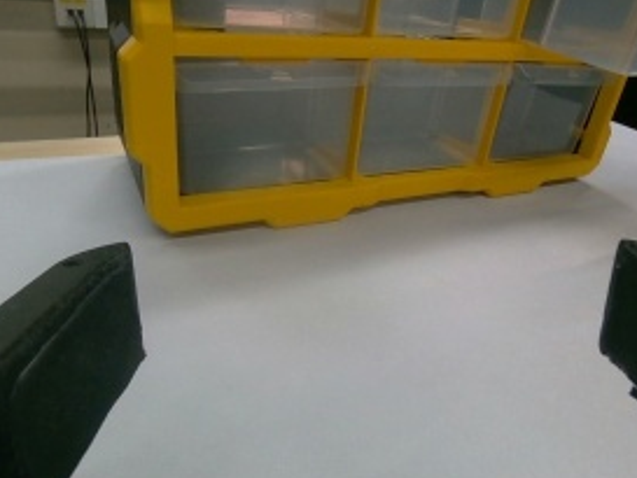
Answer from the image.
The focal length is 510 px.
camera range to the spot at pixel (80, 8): 144.5 centimeters
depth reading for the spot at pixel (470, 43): 33.7 centimeters
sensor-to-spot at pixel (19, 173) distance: 37.0 centimeters
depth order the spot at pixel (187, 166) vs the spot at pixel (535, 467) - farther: the spot at pixel (187, 166)
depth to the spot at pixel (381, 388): 22.5 centimeters
